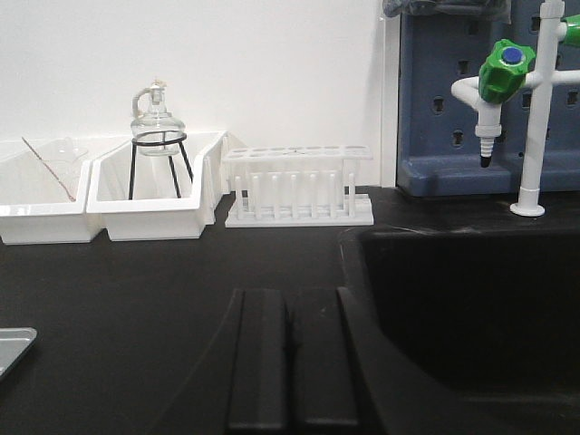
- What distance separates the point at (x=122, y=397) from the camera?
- 36.7 cm
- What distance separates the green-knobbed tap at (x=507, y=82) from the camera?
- 42.4 cm
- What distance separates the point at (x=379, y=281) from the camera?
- 61.1 cm
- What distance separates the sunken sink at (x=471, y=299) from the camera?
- 67.0 cm
